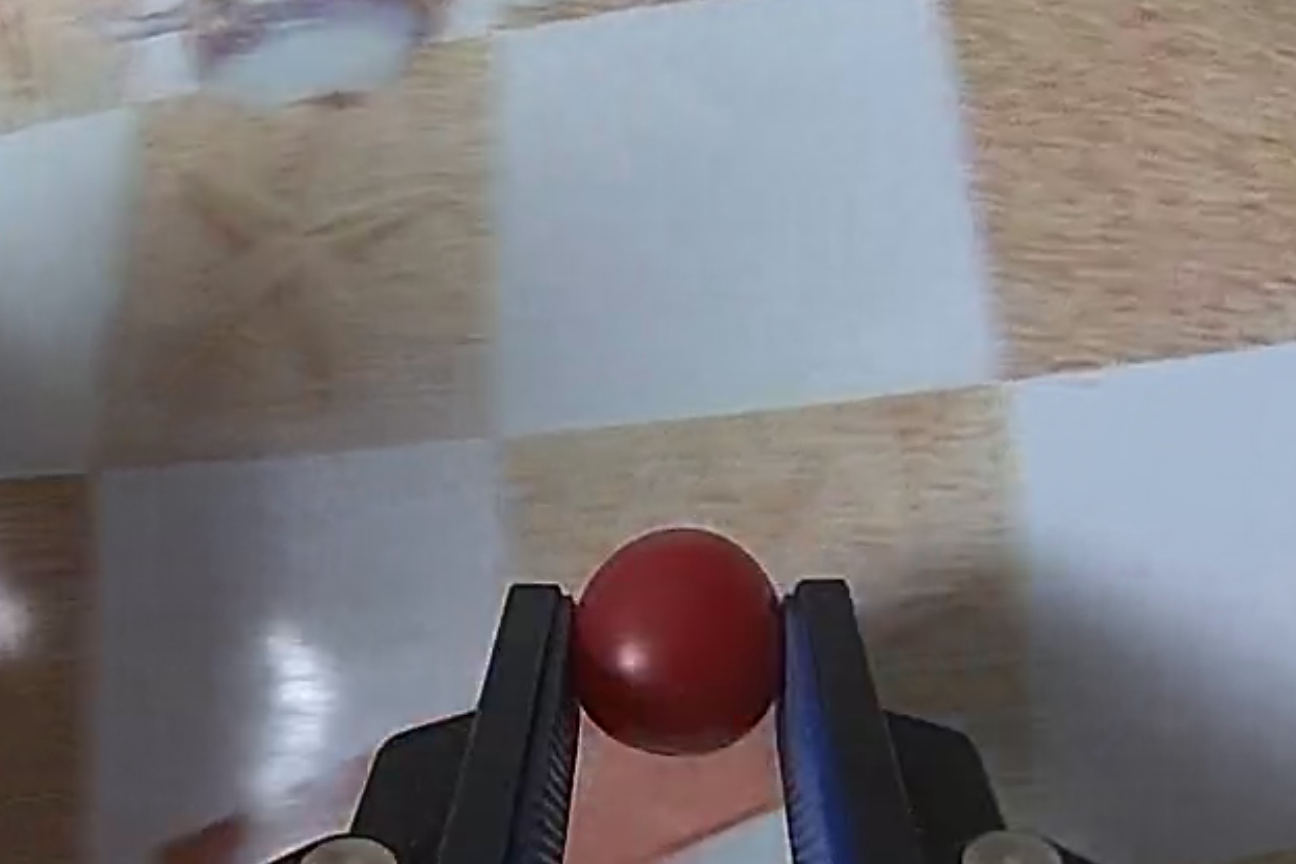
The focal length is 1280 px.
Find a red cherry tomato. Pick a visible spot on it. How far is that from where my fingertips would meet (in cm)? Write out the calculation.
Where the fingertips would meet: pixel (679, 657), depth ≈ 12.9 cm
Red cherry tomato: pixel (678, 632), depth ≈ 10.4 cm
Forward = object depth - fingertip depth = 10.4 - 12.9 = -2.5 cm
Right of the fingertips ≈ 0.0 cm
Down from the fingertips ≈ -0.9 cm
Straight-line distance = √(forward² + right² + down²) = √((-2.5)² + 0.0² + (-0.9)²) = 2.7 cm
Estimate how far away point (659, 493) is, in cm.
16.3
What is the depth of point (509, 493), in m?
0.17
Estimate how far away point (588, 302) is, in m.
0.17
